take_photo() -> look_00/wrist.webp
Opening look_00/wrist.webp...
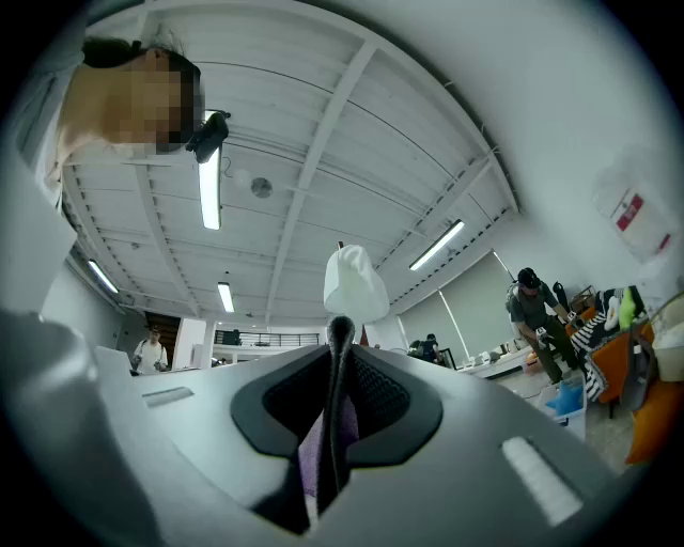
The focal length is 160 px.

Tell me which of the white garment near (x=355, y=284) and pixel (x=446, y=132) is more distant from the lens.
Pixel (x=446, y=132).

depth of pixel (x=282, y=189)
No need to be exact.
5 feet.

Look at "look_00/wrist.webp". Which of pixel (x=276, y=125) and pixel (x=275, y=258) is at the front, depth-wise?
Pixel (x=276, y=125).

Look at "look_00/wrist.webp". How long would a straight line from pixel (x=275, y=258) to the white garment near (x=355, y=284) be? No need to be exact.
7 feet.

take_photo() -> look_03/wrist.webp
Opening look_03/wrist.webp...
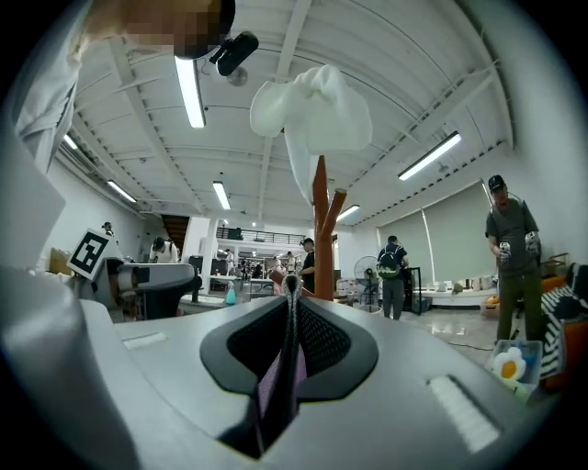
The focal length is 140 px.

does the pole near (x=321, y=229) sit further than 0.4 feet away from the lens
Yes.

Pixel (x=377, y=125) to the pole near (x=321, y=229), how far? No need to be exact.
7 feet.

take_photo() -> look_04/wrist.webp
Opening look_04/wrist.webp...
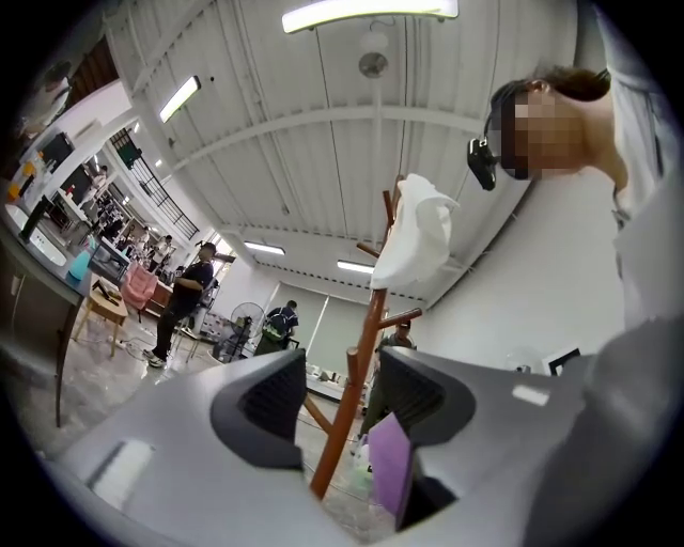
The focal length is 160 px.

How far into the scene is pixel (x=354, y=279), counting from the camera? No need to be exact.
13 feet.

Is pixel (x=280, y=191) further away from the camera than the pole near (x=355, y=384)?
Yes.

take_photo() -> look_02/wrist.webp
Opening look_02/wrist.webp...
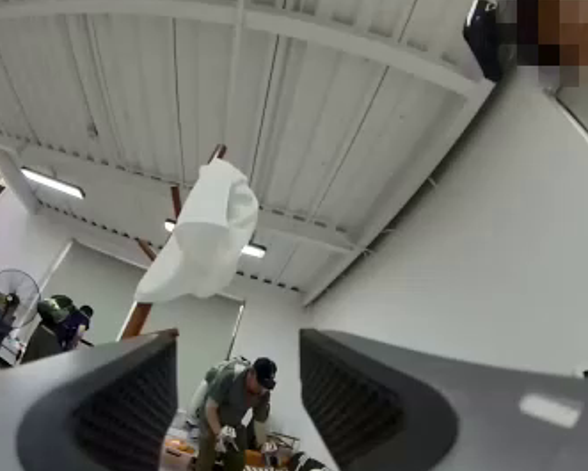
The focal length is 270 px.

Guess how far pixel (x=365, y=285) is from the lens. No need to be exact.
9 feet.

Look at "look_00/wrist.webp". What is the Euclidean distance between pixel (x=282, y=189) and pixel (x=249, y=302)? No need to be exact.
10 feet.

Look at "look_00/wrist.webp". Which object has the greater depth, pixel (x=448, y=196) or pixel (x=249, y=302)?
Pixel (x=249, y=302).

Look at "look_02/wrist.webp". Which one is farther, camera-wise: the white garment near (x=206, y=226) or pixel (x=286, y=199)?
Pixel (x=286, y=199).

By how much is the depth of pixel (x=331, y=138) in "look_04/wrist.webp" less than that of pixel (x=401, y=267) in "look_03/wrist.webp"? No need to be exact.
2 feet.

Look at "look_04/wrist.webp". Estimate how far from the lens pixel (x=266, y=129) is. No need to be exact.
4 feet.

